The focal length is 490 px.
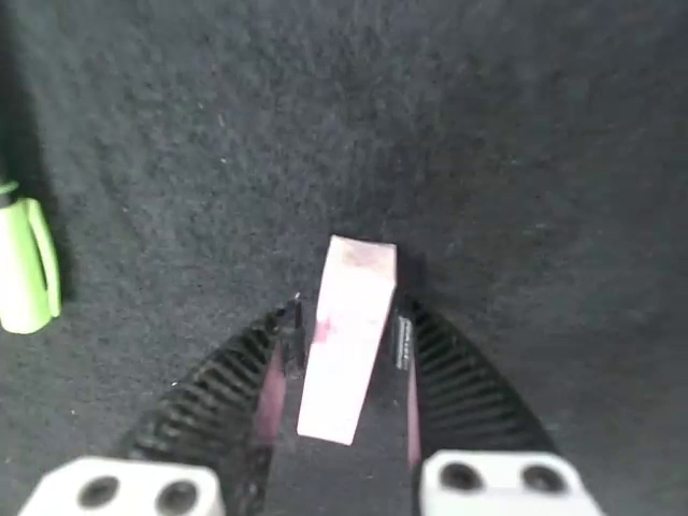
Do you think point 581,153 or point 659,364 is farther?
point 659,364

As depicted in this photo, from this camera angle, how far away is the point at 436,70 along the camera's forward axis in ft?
0.31

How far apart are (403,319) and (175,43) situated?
7.8 cm

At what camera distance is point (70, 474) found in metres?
0.08

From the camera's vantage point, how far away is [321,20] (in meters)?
0.09

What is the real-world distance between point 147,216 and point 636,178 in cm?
11.0

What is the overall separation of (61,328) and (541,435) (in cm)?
13.6

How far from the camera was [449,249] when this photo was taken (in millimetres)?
115

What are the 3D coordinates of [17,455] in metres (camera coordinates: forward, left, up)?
(0.198, 0.130, -0.083)

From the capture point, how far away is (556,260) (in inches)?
4.45

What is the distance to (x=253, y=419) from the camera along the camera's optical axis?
9.2 cm

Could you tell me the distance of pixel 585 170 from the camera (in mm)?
100

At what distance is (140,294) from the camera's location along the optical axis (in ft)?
0.45

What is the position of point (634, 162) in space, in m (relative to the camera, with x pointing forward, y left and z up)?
(0.098, -0.059, 0.018)

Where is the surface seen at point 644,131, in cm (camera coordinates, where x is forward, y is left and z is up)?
(9.5, -5.9, 2.3)

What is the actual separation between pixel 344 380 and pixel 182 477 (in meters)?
0.06

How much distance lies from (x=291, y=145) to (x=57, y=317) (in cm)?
9.4

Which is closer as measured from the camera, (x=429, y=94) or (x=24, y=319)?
(x=429, y=94)

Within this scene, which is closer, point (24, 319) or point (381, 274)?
point (381, 274)

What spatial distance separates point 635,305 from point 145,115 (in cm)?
12.1

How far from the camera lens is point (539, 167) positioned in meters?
0.10
